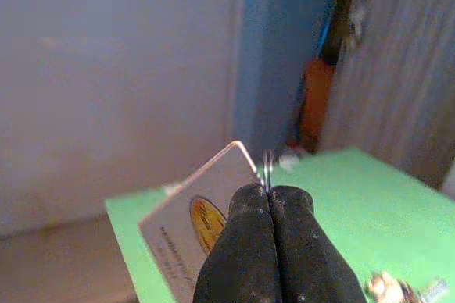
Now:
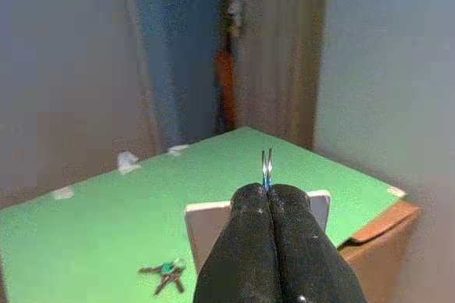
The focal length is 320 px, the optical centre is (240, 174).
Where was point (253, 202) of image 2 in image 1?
on the gripper
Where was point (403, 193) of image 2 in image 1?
out of view
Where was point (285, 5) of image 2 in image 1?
[424, 26]
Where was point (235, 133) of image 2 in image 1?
[344, 156]
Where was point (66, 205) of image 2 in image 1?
hidden
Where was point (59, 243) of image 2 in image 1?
hidden
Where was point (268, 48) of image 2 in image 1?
[387, 68]
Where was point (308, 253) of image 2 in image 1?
on the gripper
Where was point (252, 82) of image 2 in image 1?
[355, 100]
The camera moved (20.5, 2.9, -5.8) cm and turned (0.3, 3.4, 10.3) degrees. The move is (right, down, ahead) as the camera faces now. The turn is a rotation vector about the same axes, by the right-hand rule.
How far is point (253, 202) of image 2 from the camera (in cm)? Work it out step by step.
Same point in image 1: it moves with the camera, so can't triangulate
Estimated depth: about 8.4 cm
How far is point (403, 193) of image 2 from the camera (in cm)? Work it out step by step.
Same point in image 1: out of view, so can't triangulate
Estimated depth: about 56.8 cm
